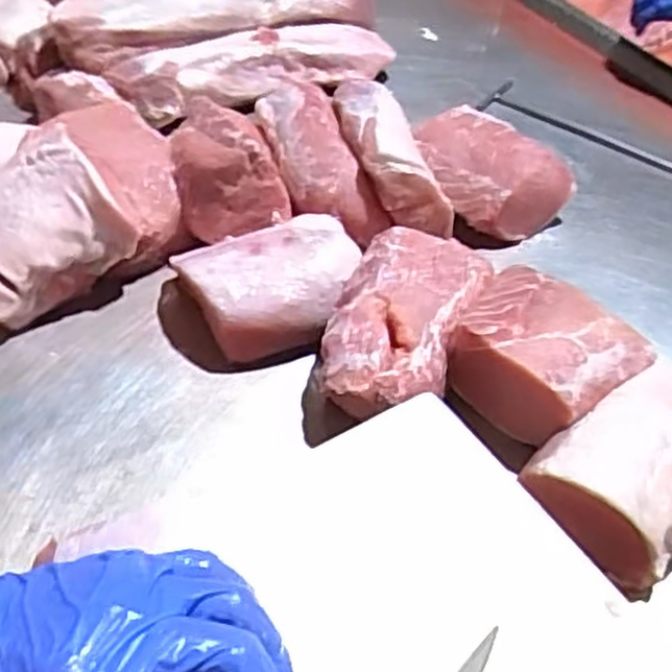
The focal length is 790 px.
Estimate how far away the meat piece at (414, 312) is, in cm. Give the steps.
Edges: (435, 236), (359, 420)
True span ~ 16.6 cm
Span in the image = sqrt((435 - 359)**2 + (420 - 236)**2) = 199 px
Distance = focal length * true span / span in the image = 790 * 16.6 / 199 = 65.9 cm
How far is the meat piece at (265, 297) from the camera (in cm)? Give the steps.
Edges: (196, 303), (361, 250)
True span ~ 15.1 cm
Span in the image = sqrt((361 - 196)**2 + (303 - 250)**2) = 173 px
Distance = focal length * true span / span in the image = 790 * 15.1 / 173 = 69.0 cm
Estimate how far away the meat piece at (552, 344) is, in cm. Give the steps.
Edges: (474, 300), (601, 400)
True span ~ 13.5 cm
Span in the image = sqrt((601 - 474)**2 + (400 - 300)**2) = 162 px
Distance = focal length * true span / span in the image = 790 * 13.5 / 162 = 65.8 cm
